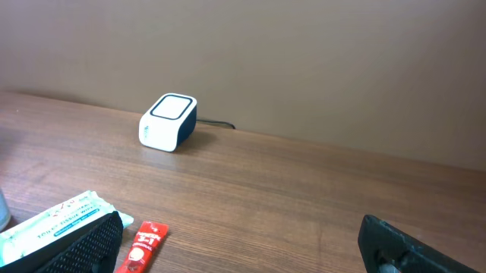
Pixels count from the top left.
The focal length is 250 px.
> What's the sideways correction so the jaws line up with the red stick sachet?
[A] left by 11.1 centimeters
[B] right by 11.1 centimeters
A
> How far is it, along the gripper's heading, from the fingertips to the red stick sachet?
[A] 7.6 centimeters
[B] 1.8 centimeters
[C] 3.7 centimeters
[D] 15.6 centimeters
D
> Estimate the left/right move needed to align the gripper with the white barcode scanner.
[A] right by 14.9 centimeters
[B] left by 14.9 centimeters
B
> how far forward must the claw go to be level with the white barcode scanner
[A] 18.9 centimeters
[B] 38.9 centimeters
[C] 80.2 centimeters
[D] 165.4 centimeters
B
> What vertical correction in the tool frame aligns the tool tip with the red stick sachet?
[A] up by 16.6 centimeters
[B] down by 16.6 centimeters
B
